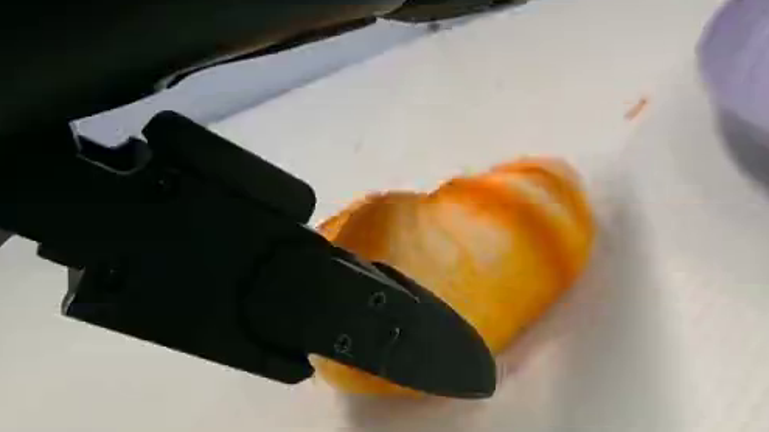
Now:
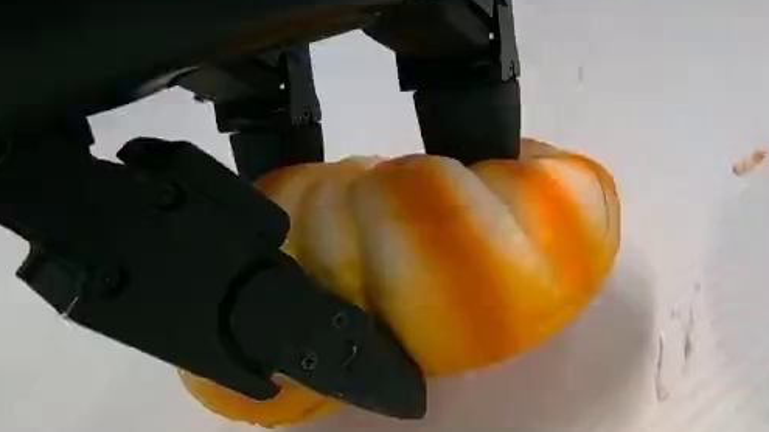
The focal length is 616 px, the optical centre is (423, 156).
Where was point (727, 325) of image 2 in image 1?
[644, 204]
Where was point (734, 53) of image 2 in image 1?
[609, 46]
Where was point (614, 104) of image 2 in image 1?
[528, 99]
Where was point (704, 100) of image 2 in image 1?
[595, 80]
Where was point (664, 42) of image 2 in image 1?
[555, 51]
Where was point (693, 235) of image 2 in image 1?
[608, 161]
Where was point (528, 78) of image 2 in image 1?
[455, 98]
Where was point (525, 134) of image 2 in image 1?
[464, 134]
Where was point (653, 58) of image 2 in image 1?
[550, 63]
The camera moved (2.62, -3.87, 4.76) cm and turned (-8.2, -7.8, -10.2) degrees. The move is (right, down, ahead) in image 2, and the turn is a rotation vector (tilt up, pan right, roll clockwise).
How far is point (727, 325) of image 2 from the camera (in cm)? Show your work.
In image 1: (644, 204)
Lens distortion: small
Without the rotation = (644, 204) rotated by (8.2, 7.8, 10.2) degrees = (737, 165)
Shift in y = 165 - 325 = -160 px
Pixels from centre = 165 - 156 = 9 px
Depth = (focal length * move down - pixels from centre * move ahead) / shift = (616 * (-3.87) - 9 * 4.76) / (-160) = (-2383.92 - 42.84) / (-160) = -2426.76 / (-160) = 15.2 cm
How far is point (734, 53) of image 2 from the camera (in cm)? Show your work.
In image 1: (609, 46)
Lens distortion: small
Without the rotation = (609, 46) rotated by (8.2, 7.8, 10.2) degrees = (740, -10)
Shift in y = -10 - 53 = -63 px
Pixels from centre = -10 - 156 = -166 px
Depth = (focal length * move down - pixels from centre * move ahead) / shift = (616 * (-3.87) - (-166) * 4.76) / (-63) = (-2383.92 - (-790.16)) / (-63) = -1593.76 / (-63) = 25.3 cm
